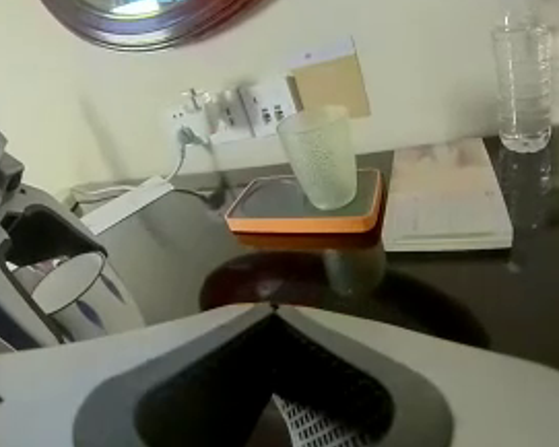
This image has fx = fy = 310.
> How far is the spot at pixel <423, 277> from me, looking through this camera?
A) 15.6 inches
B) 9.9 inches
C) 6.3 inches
B)
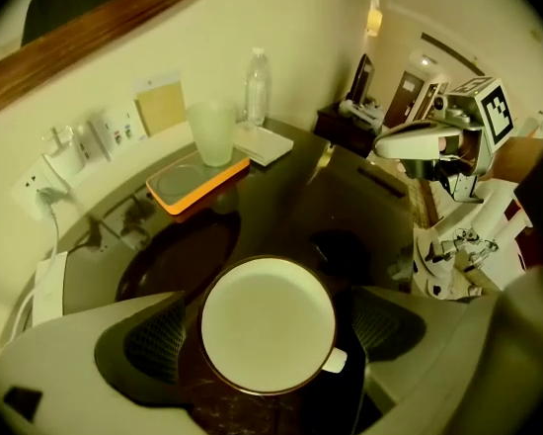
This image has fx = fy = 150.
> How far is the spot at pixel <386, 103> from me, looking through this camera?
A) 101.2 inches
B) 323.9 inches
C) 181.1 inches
A)
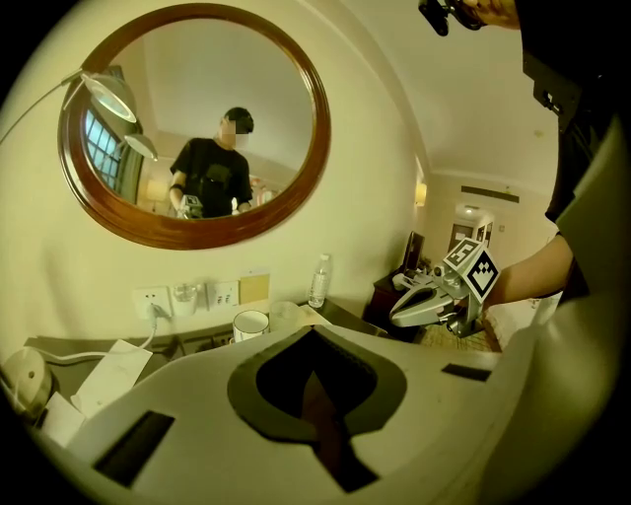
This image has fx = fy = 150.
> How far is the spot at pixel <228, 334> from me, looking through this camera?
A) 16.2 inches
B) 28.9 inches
A)
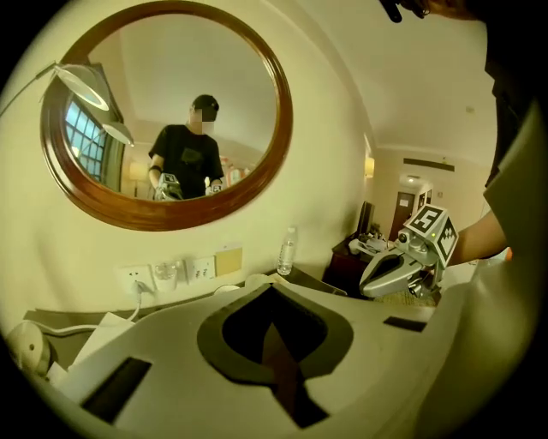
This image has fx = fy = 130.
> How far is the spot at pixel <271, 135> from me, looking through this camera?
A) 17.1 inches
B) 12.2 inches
A)
